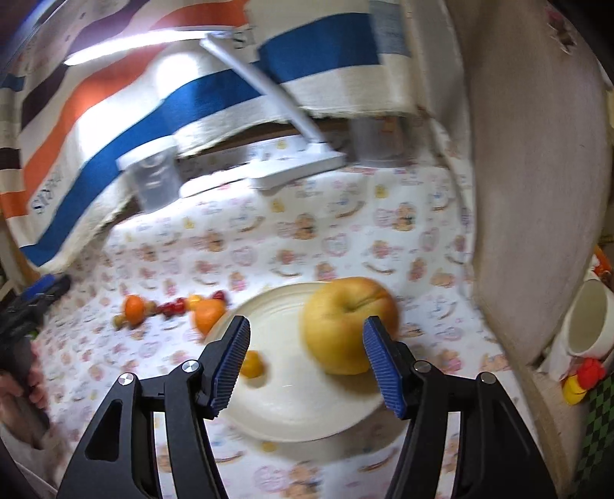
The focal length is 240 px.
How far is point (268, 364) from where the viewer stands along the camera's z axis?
22.3 centimetres

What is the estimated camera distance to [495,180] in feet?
0.645

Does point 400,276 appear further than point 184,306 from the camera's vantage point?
No

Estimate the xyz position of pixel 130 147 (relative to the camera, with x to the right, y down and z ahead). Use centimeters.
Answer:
(-31.0, -19.5, 29.1)

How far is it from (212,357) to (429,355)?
220 millimetres

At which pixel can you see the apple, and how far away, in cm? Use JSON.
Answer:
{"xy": [345, 322], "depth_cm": 16.9}

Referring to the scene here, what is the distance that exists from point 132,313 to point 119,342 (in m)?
0.057

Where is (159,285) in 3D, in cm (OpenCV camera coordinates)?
(-26.5, 4.7, 36.0)

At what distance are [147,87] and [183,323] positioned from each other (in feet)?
1.293

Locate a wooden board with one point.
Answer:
[538, 173]

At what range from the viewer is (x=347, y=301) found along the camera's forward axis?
0.620 ft

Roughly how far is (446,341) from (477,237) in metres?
0.140

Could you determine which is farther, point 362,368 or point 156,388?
point 362,368

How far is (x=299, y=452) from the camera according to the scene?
14.3 centimetres

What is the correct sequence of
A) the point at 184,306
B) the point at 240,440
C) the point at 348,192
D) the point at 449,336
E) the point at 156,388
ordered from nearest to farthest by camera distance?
the point at 156,388 → the point at 240,440 → the point at 449,336 → the point at 348,192 → the point at 184,306

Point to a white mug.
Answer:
(590,318)

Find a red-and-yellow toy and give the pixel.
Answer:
[583, 377]

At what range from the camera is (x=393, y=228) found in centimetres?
28.8

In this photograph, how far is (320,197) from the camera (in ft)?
0.936

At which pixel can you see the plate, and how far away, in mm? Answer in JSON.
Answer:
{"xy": [291, 384], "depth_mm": 201}

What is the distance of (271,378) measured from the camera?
209 mm

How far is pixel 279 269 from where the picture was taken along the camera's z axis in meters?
0.339
